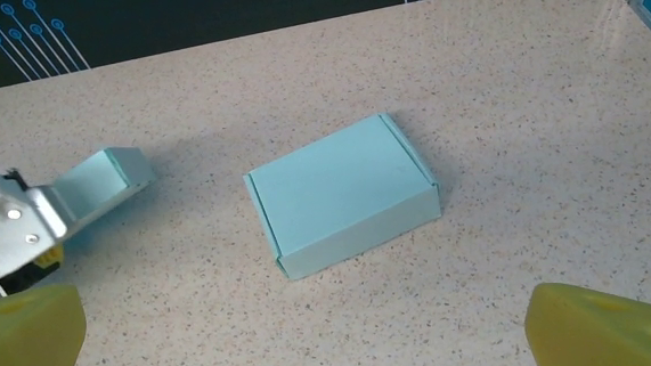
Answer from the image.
Input: What's the actual width across the small box seen at (355, 188)?
Output: approximately 15.3 centimetres
Input: depth from camera for the small box seen at (355, 188)
Output: approximately 39.6 centimetres
